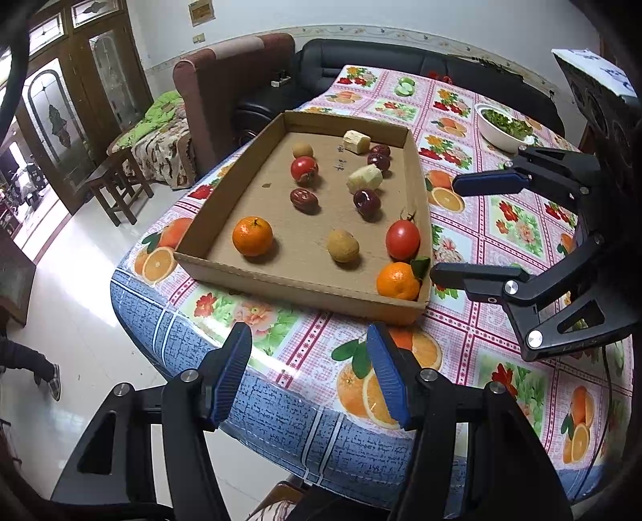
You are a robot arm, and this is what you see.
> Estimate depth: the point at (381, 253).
9 inches or so.
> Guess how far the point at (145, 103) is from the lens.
Roughly 84 inches.
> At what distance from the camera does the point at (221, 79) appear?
Estimated at 40 inches.
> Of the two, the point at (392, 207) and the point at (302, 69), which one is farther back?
It would be the point at (302, 69).
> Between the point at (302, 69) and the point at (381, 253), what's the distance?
They're about 66 inches apart.
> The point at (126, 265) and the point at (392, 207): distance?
Close to 12 inches.
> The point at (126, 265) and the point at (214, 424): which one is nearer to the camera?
The point at (214, 424) is the nearer one.
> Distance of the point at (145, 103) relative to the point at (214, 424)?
Close to 142 inches.
